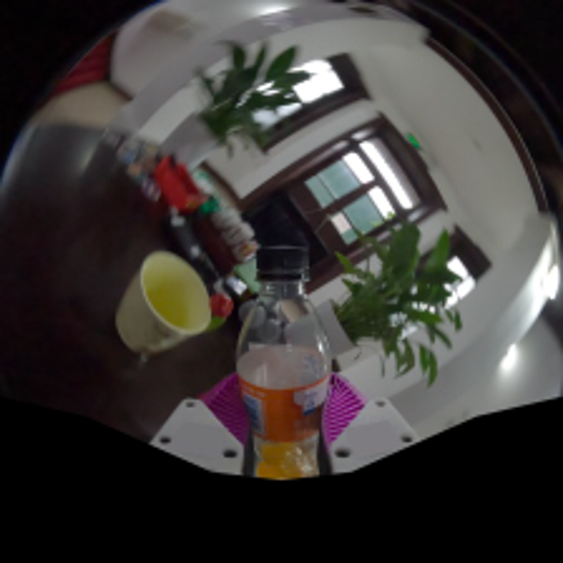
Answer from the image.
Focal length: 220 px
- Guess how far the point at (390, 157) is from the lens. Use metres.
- 3.04 metres
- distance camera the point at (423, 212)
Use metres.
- 3.05 metres
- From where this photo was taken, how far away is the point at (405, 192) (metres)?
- 3.22 metres
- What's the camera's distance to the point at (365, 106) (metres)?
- 2.51 metres
